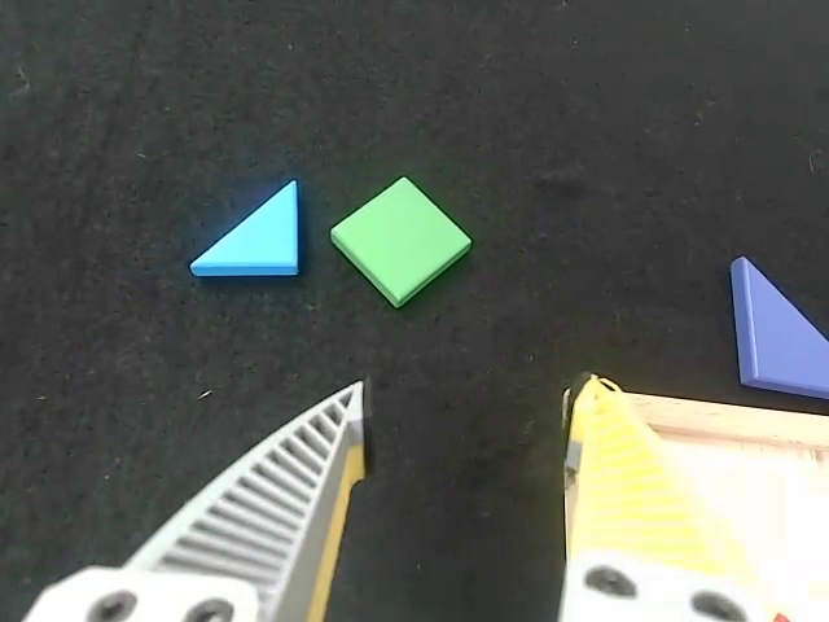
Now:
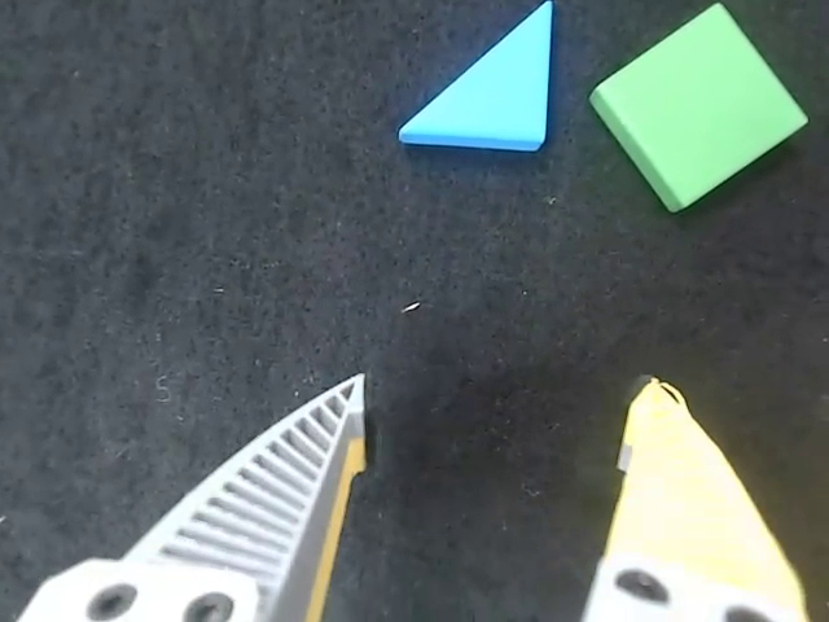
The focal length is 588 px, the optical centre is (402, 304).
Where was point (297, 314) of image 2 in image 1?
[108, 411]
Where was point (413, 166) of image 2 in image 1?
[206, 292]
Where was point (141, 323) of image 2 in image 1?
out of view
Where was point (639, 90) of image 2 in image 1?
[359, 229]
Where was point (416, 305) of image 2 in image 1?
[209, 392]
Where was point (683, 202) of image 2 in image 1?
[402, 299]
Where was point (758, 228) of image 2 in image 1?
[458, 314]
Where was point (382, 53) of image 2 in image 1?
[182, 219]
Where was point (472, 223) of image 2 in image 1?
[253, 328]
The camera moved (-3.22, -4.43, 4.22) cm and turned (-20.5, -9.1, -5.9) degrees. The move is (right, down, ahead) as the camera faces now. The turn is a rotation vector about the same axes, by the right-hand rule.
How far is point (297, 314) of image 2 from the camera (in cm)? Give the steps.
Same point in image 1: (108, 411)
Lens distortion: small
With the camera's turn undone = (108, 411) rotated by (20.5, 9.1, 5.9) degrees = (218, 174)
Disparity in y = 174 - 314 = -140 px
Pixels from centre = 174 - 304 = -130 px
Depth = (focal length · move down - pixels from centre · move ahead) / disparity = (588 · (-4.43) - (-130) · 4.22) / (-140) = (-2604.84 - (-548.6)) / (-140) = -2056.24 / (-140) = 14.7 cm
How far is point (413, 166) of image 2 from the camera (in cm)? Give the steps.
Same point in image 1: (206, 292)
Lens distortion: small
With the camera's turn undone = (206, 292) rotated by (20.5, 9.1, 5.9) degrees = (308, 59)
Disparity in y = 59 - 166 = -107 px
Pixels from centre = 59 - 304 = -245 px
Depth = (focal length · move down - pixels from centre · move ahead) / disparity = (588 · (-4.43) - (-245) · 4.22) / (-107) = (-2604.84 - (-1033.9)) / (-107) = -1570.94 / (-107) = 14.7 cm
